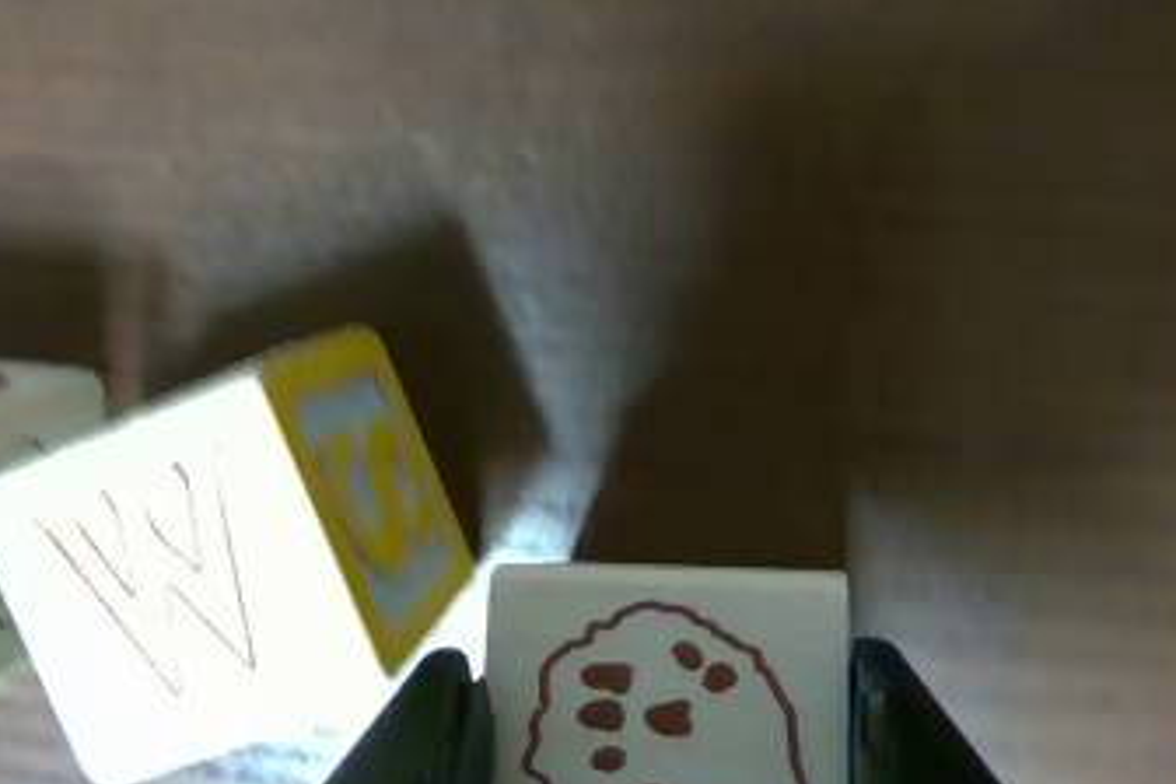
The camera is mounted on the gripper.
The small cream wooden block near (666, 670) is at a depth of 9.1 cm.
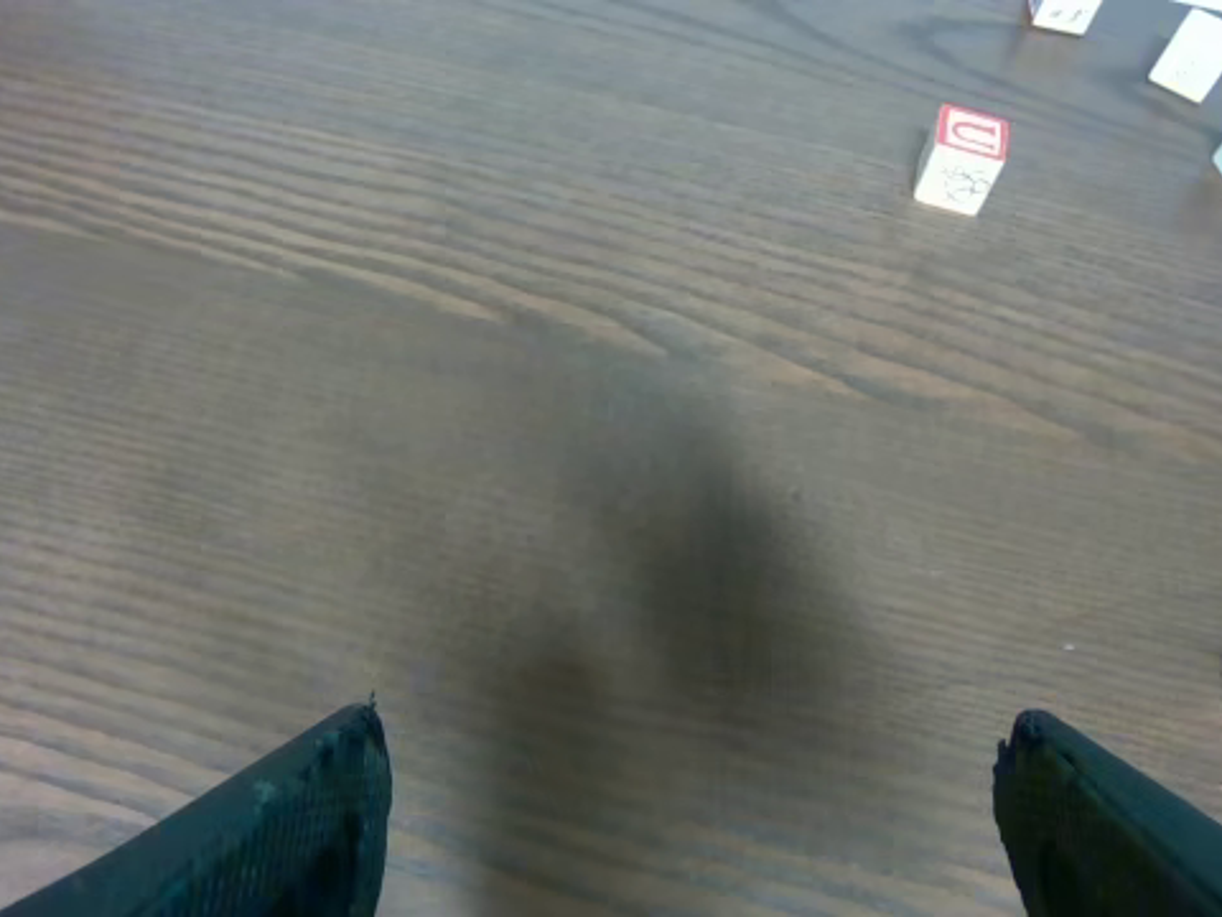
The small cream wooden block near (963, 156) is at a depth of 34.5 cm.
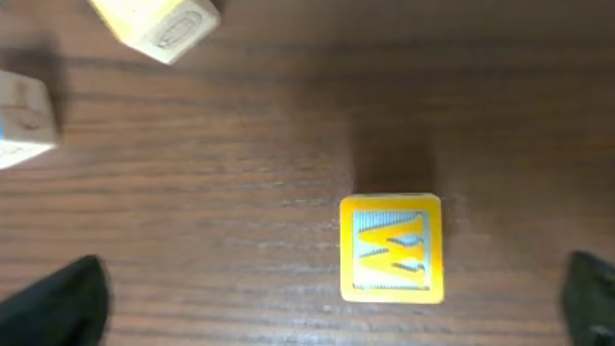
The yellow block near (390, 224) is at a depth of 13.8 cm.
